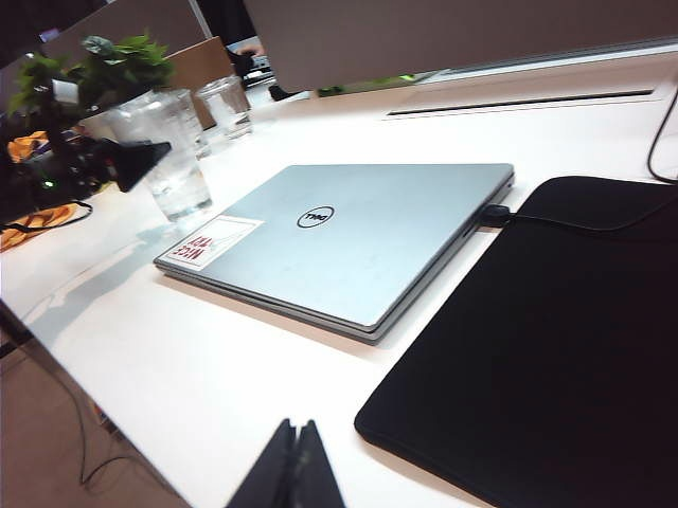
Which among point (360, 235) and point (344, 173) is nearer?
point (360, 235)

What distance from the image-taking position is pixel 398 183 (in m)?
0.488

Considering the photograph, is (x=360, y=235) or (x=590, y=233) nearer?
(x=590, y=233)

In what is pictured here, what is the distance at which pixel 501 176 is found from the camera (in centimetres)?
42.7

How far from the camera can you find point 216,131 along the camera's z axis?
1.094m

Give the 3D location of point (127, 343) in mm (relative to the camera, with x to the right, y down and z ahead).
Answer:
(-198, 83, 442)

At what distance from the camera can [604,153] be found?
438 mm

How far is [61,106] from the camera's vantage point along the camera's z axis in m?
0.518

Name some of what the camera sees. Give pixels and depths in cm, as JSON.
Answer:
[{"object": "green leafy plant", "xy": [90, 64], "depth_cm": 94.4}]

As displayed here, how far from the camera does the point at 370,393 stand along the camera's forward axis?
0.294 meters

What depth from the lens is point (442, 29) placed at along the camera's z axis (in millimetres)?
763

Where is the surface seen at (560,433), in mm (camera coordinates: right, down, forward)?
(101, 84, 226)

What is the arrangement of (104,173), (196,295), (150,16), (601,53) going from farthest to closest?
(150,16), (601,53), (104,173), (196,295)

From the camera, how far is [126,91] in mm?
973

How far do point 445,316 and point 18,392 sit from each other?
2187 millimetres

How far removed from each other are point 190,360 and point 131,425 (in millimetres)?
63

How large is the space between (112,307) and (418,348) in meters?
0.362

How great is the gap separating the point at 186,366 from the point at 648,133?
1.487 feet
